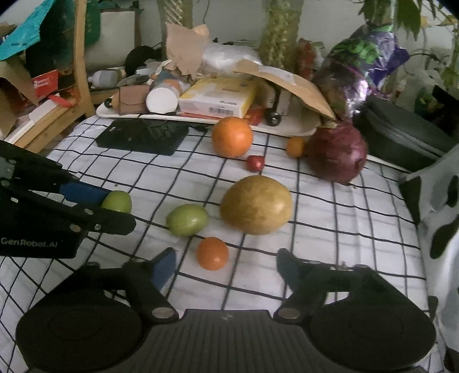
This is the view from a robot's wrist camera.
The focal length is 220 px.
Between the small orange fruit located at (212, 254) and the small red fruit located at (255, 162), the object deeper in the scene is the small red fruit.
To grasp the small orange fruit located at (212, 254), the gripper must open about 2.6 cm.
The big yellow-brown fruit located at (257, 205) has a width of 5.8 cm.
